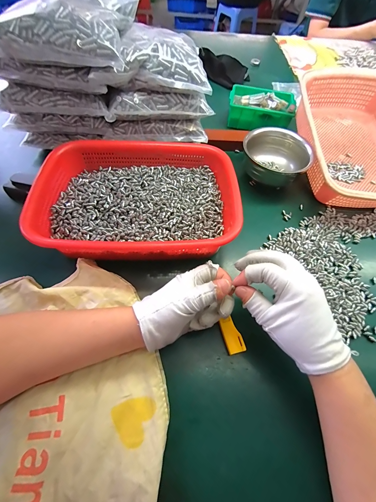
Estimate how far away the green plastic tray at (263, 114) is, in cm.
51.8
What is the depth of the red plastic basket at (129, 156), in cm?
34.7
